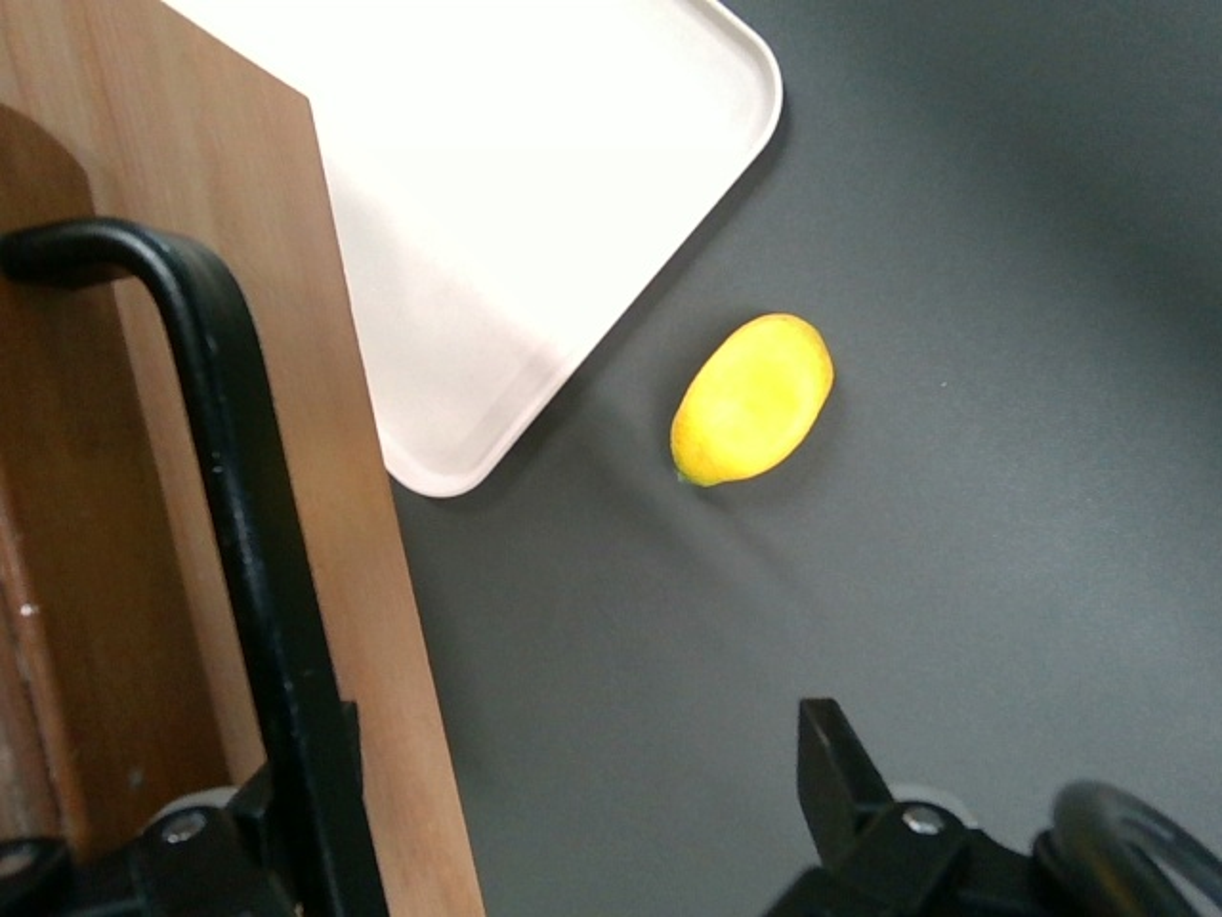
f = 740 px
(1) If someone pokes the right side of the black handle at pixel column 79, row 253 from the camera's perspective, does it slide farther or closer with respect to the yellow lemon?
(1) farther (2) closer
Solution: 1
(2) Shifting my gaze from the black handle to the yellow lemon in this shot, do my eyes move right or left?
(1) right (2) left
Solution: 1
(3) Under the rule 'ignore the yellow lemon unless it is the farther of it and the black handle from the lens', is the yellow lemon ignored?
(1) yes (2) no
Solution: 2
